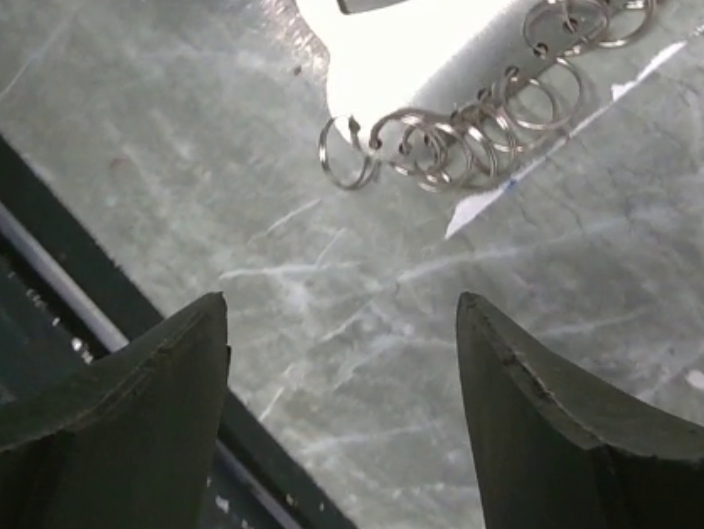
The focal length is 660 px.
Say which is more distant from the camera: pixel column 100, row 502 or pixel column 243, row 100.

Pixel column 243, row 100

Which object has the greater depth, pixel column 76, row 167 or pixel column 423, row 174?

Pixel column 76, row 167

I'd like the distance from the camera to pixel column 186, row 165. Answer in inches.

Around 9.0 inches

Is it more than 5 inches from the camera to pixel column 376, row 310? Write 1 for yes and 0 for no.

1

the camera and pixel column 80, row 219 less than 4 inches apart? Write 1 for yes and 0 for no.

0

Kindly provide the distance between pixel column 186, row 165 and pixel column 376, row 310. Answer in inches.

Around 3.3 inches

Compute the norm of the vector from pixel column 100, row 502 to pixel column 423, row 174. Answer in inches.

Around 5.8 inches

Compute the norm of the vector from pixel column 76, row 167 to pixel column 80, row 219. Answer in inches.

Around 0.8 inches

